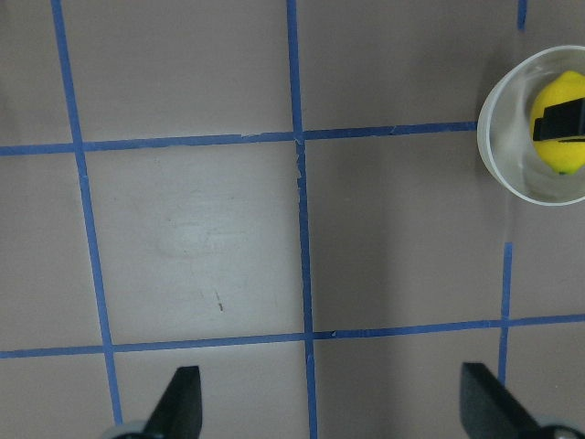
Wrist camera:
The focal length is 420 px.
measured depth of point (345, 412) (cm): 53.6
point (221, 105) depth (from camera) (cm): 45.5
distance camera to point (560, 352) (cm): 52.9
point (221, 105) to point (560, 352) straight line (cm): 51.0
